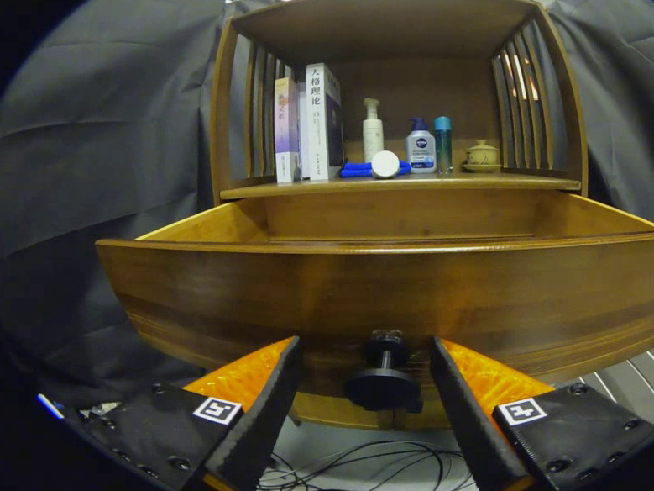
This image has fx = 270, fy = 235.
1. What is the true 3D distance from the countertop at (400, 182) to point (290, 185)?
16.2 centimeters
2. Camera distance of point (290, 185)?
39.1 centimeters
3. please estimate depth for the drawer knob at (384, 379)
11.4 centimeters
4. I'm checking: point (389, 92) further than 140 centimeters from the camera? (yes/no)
no
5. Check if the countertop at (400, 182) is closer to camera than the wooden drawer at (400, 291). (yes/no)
no
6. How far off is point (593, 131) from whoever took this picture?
59.2 centimeters
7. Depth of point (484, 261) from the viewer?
11.8 centimeters
